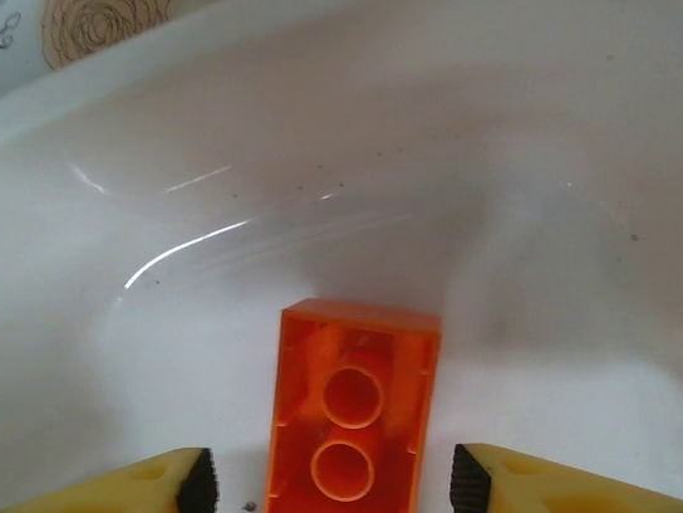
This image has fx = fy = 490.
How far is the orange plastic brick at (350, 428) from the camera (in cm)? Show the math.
Actual span ~ 3.1 cm
Edges: (273, 418), (423, 439)
Span in the image = sqrt((423 - 273)**2 + (439 - 418)**2) = 151 px
Depth = focal length * actual span / span in the image = 490 * 3.1 / 151 = 10.1 cm
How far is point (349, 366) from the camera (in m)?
0.096
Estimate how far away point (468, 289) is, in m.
0.112
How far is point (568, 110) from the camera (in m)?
0.101
